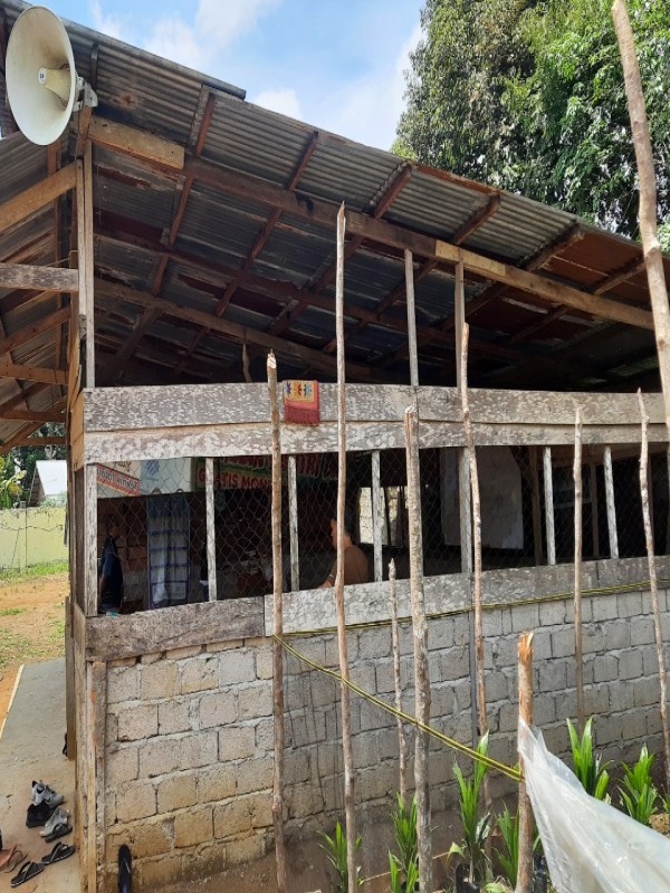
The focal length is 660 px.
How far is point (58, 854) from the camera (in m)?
4.719
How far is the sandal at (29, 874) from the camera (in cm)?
451.6
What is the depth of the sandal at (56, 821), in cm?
512.1
